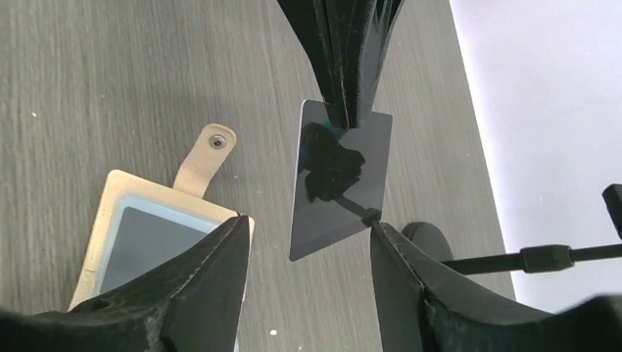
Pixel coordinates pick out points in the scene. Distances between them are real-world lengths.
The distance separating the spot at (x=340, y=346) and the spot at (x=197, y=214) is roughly 170 millimeters.
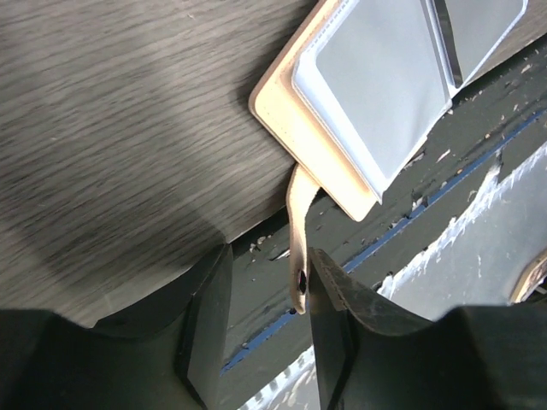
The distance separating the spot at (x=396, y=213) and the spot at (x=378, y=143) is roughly 76 millimeters.
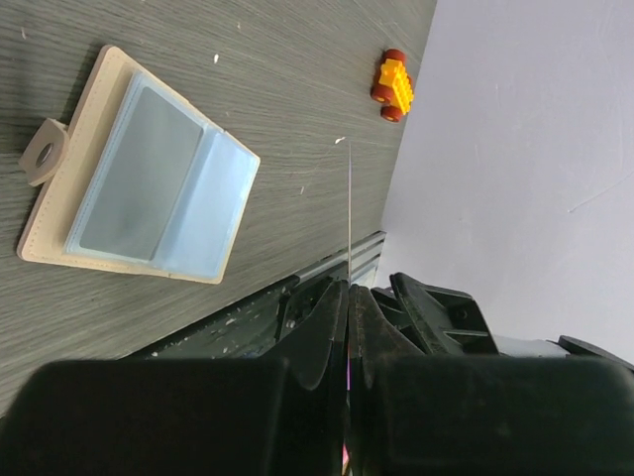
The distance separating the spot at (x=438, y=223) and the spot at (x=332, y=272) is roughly 279 millimeters.
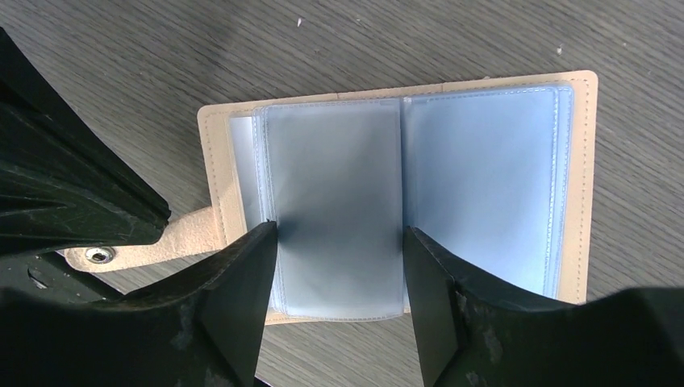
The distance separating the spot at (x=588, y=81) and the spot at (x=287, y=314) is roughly 159 millimeters.
